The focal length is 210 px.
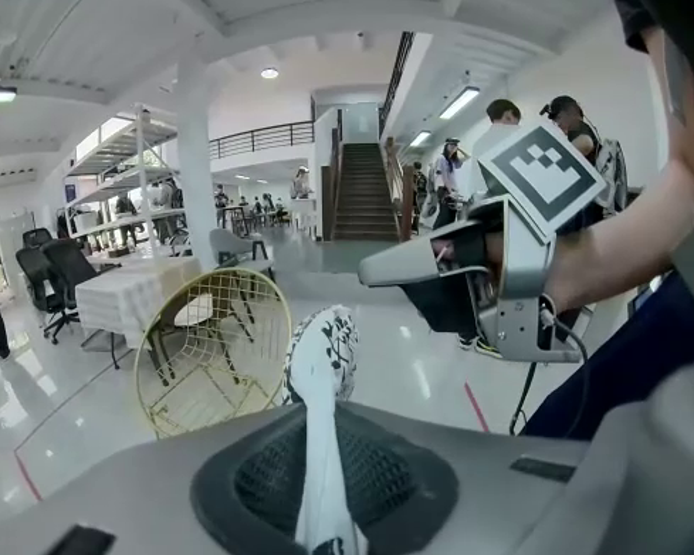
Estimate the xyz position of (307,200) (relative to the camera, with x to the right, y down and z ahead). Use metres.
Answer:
(-0.652, -1.314, 3.512)

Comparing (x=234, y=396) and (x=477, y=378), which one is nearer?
(x=234, y=396)

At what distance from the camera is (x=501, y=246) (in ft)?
0.494

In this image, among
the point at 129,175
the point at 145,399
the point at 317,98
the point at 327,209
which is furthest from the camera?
the point at 317,98

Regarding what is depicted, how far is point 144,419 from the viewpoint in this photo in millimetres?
651

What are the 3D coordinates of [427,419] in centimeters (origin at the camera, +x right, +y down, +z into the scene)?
(39.4, 64.8, 86.2)

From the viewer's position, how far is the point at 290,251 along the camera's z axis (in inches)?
113.98

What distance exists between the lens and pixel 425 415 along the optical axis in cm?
88.6

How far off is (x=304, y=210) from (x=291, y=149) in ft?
14.188

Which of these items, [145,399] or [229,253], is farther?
[229,253]

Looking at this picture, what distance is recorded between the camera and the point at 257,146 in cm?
641.9

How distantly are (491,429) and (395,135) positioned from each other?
5771 mm

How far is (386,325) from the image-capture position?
1662 mm

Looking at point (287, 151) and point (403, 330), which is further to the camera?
point (287, 151)

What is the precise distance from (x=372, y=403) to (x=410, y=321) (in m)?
0.905

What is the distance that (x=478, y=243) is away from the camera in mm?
161

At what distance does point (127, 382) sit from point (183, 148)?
202.7cm

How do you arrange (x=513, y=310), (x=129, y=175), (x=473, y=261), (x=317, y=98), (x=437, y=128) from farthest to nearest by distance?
(x=317, y=98) → (x=437, y=128) → (x=129, y=175) → (x=473, y=261) → (x=513, y=310)

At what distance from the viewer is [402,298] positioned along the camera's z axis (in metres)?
2.101

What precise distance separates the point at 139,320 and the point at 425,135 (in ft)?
17.830

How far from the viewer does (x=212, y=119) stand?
5599 mm

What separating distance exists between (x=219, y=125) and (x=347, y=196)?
18.650ft

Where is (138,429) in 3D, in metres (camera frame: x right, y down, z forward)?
(-0.984, 0.729, 0.590)
